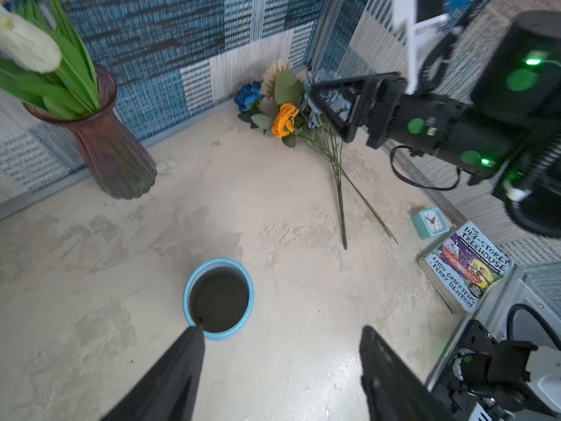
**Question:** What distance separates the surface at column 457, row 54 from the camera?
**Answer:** The depth is 0.473 m.

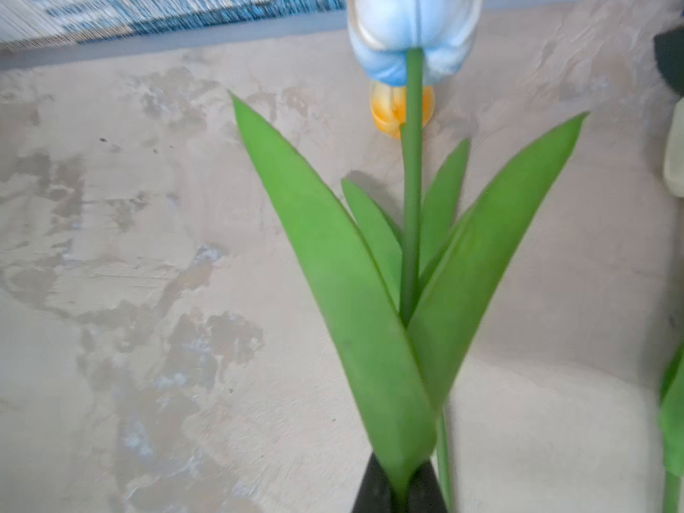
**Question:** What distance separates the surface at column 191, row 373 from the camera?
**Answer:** The depth is 0.217 m.

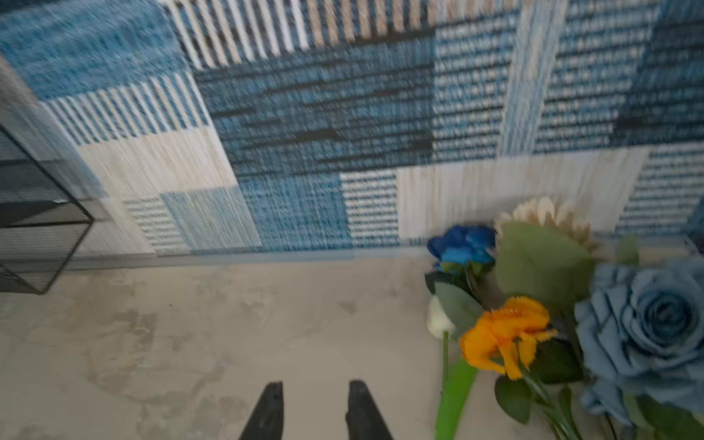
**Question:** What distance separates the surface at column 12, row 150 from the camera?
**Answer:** The depth is 0.405 m.

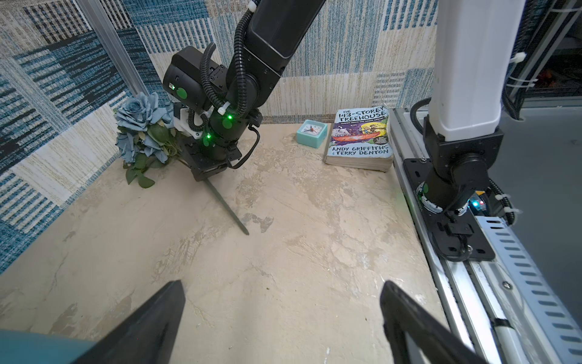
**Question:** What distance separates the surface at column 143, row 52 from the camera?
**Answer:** The depth is 0.582 m.

